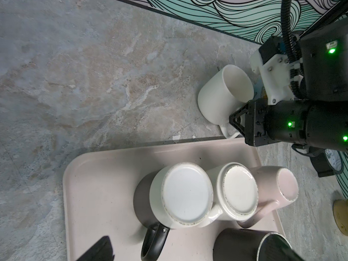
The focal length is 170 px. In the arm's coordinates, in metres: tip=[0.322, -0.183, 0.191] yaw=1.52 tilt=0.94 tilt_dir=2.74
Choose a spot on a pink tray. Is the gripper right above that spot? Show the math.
Pink tray: at (97, 179)
Going straight down, the gripper lands at: (133, 230)
Offset right in the picture ~ -0.058 m
Offset up in the picture ~ 0.065 m
Picture right, in the arm's axes = (cos(yaw), sin(yaw)) = (cos(1.52), sin(1.52)) = (0.051, 0.999)
Picture up, in the arm's axes = (-sin(yaw), cos(yaw)) = (-0.999, 0.051)
Move = offset right * picture right + offset up * picture up = -0.058 * (0.051, 0.999) + 0.065 * (-0.999, 0.051) = (-0.068, -0.055) m
Goal = tip + move = (0.322, -0.183) + (-0.068, -0.055) = (0.254, -0.238) m
Length of the move = sqrt((-0.068)**2 + (-0.055)**2) = 0.087 m
Lined up (within 0.02 m)? 0.087 >= 0.02, so no
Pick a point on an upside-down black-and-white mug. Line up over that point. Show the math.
Upside-down black-and-white mug: at (179, 195)
Going straight down, the gripper lands at: (133, 230)
Offset right in the picture ~ 0.030 m
Offset up in the picture ~ 0.037 m
Picture right, in the arm's axes = (cos(yaw), sin(yaw)) = (cos(1.52), sin(1.52)) = (0.051, 0.999)
Picture up, in the arm's axes = (-sin(yaw), cos(yaw)) = (-0.999, 0.051)
Move = offset right * picture right + offset up * picture up = 0.030 * (0.051, 0.999) + 0.037 * (-0.999, 0.051) = (-0.035, 0.032) m
Goal = tip + move = (0.322, -0.183) + (-0.035, 0.032) = (0.287, -0.151) m
Length of the move = sqrt((-0.035)**2 + 0.032**2) = 0.047 m
Lined up before the move (within 0.02 m)? 0.047 >= 0.02, so no
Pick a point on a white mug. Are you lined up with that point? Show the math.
White mug: at (224, 96)
Going straight down, the gripper lands at: (133, 230)
Offset right in the picture ~ 0.130 m
Offset up in the picture ~ 0.214 m
Picture right, in the arm's axes = (cos(yaw), sin(yaw)) = (cos(1.52), sin(1.52)) = (0.051, 0.999)
Picture up, in the arm's axes = (-sin(yaw), cos(yaw)) = (-0.999, 0.051)
Move = offset right * picture right + offset up * picture up = 0.130 * (0.051, 0.999) + 0.214 * (-0.999, 0.051) = (-0.207, 0.141) m
Goal = tip + move = (0.322, -0.183) + (-0.207, 0.141) = (0.115, -0.042) m
Length of the move = sqrt((-0.207)**2 + 0.141**2) = 0.250 m
Lined up (within 0.02 m)? 0.250 >= 0.02, so no
